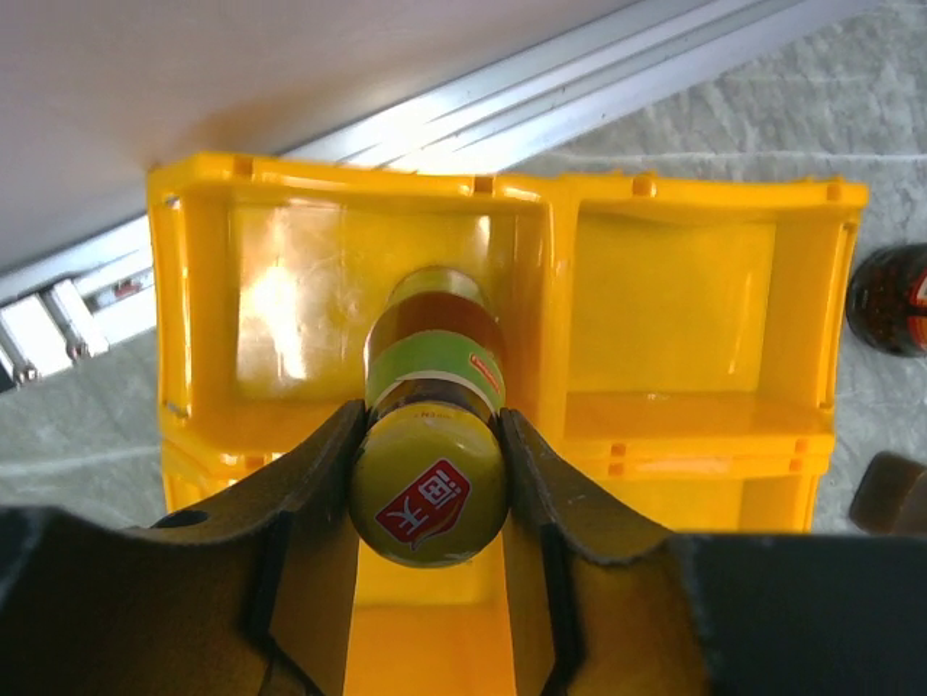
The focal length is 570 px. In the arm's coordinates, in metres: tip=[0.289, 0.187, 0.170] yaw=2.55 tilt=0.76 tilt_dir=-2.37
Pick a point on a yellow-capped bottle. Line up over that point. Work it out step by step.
Yellow-capped bottle: at (429, 489)
Spot straight below the gripper: (439, 419)
Error right in the picture ~ -0.007 m
Error up in the picture ~ -0.005 m
Picture right, in the arm's axes = (cos(yaw), sin(yaw)) = (cos(2.55), sin(2.55)) = (-0.830, 0.558)
Picture up, in the arm's axes = (-sin(yaw), cos(yaw)) = (-0.558, -0.830)
Move = error right * picture right + error up * picture up = -0.007 * (-0.830, 0.558) + (-0.005) * (-0.558, -0.830) = (0.009, 0.000) m
New position = tip + move = (0.289, 0.187) + (0.009, 0.000) = (0.298, 0.187) m
Distance to move = sqrt(0.009**2 + 0.000**2) = 0.009 m
Lined up already (within 0.02 m)? 0.009 < 0.02, so yes
